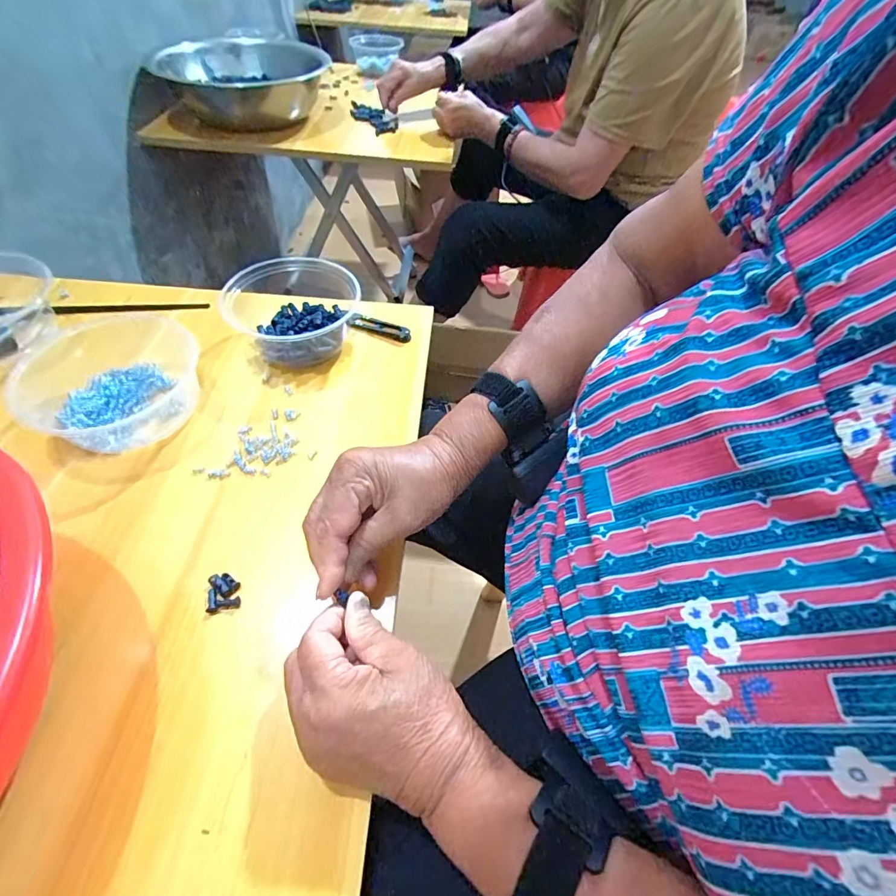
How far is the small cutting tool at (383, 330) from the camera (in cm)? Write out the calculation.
Edges: (349, 318), (411, 337)
Actual size across the line of sight ≈ 7.5 cm
Size in the image = sqrt((411 - 349)^2 + (337 - 318)^2) = 65 px
Focal length ≈ 440 px
Depth = focal length * actual size / size in the image = 440 * 7.5 / 65 = 50.8 cm
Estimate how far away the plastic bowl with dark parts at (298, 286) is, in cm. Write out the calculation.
Edges: (218, 301), (360, 301)
Actual size across the line of sight ≈ 15.3 cm
Size in the image = 360 - 218 = 142 px
Depth = focal length * actual size / size in the image = 440 * 15.3 / 142 = 47.4 cm
